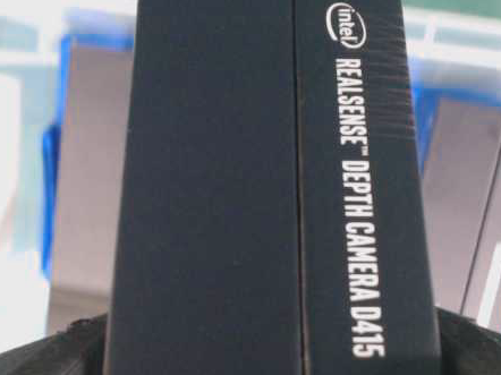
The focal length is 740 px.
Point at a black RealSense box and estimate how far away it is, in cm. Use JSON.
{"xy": [272, 366], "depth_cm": 9.4}
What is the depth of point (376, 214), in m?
0.107
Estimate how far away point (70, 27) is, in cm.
36.8
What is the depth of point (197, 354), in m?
0.094
